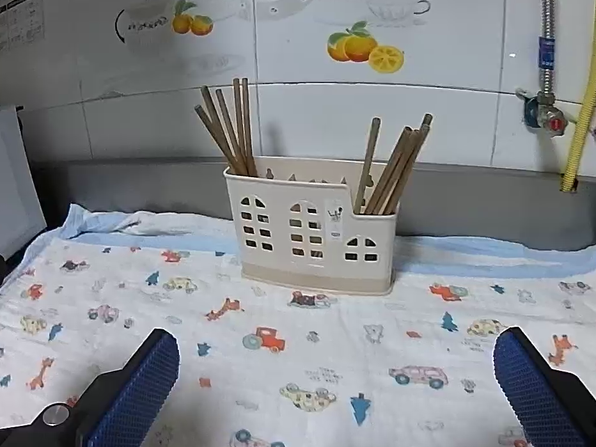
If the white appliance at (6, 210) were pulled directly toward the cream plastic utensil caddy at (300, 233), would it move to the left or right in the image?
right
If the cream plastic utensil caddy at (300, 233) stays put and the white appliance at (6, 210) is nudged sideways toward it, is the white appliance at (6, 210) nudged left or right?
right
